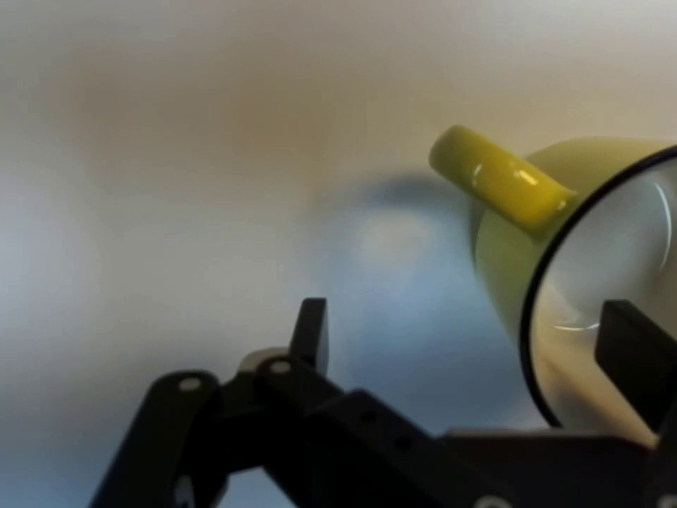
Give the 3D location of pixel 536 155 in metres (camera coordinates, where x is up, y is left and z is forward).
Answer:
(0.035, -0.070, 0.181)

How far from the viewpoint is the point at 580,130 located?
7.04 inches

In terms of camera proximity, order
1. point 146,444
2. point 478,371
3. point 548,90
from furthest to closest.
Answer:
1. point 478,371
2. point 548,90
3. point 146,444

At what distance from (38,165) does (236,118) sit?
0.07 metres

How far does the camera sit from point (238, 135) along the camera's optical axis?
0.18 meters

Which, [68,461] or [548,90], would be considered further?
[68,461]

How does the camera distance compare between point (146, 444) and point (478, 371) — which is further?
point (478, 371)

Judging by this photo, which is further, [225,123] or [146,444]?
[225,123]

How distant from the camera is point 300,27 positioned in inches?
6.81

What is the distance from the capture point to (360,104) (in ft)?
0.59

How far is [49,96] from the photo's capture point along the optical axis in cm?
18.4

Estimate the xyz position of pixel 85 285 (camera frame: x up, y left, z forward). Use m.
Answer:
(-0.012, 0.097, 0.205)

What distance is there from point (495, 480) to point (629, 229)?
0.15m

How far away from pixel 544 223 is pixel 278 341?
0.12m

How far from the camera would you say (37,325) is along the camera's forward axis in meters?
0.21

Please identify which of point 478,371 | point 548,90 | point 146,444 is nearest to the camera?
point 146,444

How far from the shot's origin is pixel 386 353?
0.686 ft

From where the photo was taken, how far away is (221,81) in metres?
0.18

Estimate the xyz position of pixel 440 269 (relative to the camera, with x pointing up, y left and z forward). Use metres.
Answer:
(-0.006, -0.039, 0.197)

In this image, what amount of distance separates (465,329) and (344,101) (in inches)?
3.92

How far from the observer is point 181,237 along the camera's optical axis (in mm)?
198

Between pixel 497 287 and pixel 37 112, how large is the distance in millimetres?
170
